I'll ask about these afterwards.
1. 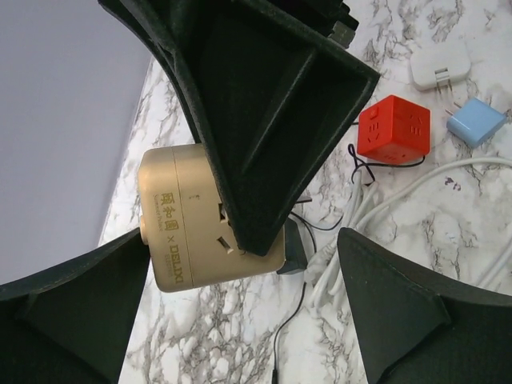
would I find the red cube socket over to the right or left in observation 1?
right
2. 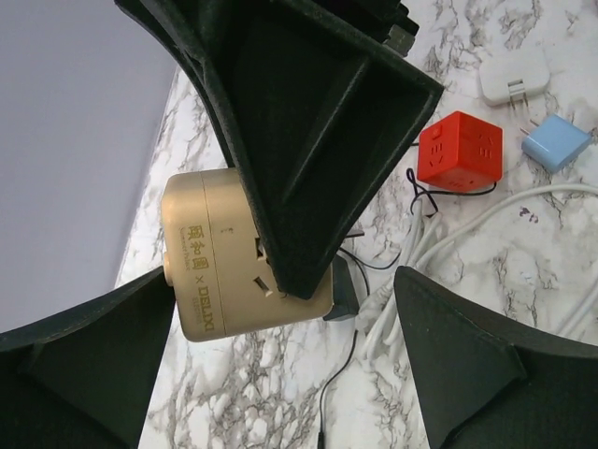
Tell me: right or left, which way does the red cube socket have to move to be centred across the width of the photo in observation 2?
left
